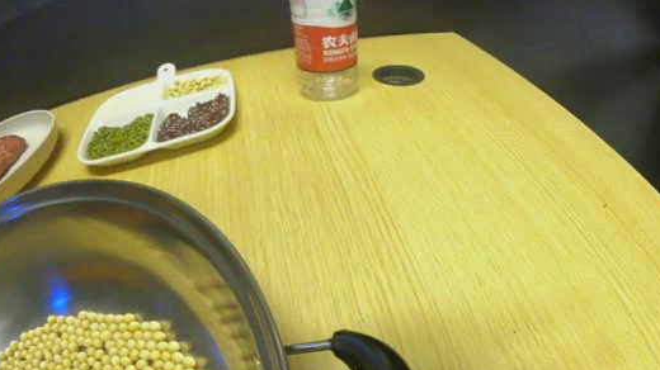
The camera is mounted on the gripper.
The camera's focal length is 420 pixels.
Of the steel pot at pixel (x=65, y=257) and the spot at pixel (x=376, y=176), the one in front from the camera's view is the steel pot at pixel (x=65, y=257).
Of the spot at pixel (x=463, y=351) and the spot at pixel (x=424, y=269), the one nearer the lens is the spot at pixel (x=463, y=351).
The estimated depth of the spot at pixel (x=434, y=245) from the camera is 0.226 m.
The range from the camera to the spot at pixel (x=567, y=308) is 0.180 m.
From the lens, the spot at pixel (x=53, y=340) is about 0.177 m away.
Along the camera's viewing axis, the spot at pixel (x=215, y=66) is 0.487 m out.
